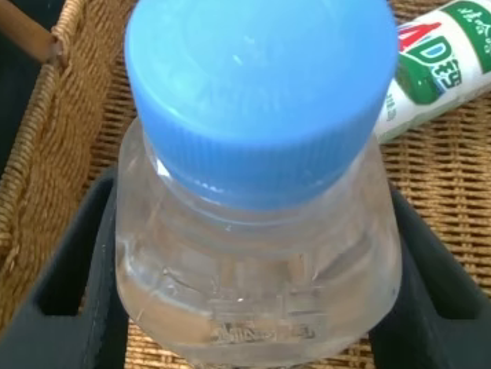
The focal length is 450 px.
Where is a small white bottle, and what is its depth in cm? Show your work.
Position in the image: (458, 47)
Edges: (444, 5), (487, 91)
Size in pixels = sqrt((487 - 444)^2 + (91 - 5)^2) = 96 px
Physical size ≈ 4.8 cm
Depth = focal length * physical size / size in pixels = 450 * 4.8 / 96 = 22.5 cm
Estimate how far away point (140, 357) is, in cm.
21.1
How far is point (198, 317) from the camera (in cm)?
9.6
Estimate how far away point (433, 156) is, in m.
0.244
